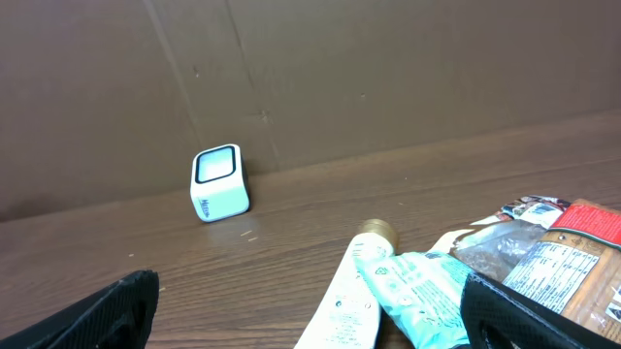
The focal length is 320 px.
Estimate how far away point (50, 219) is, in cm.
73.6
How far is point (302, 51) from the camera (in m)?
0.564
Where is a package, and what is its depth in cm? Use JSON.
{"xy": [566, 275], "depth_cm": 23.0}
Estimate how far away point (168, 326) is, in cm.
34.7
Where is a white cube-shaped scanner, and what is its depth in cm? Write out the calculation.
Pixel: (218, 187)
Edges: (190, 190), (246, 176)
Apparent size = sqrt((246 - 190)^2 + (190 - 176)^2) = 58 px
Physical size: about 9.6 cm
Depth = focal length * physical size / apparent size = 320 * 9.6 / 58 = 53.0 cm
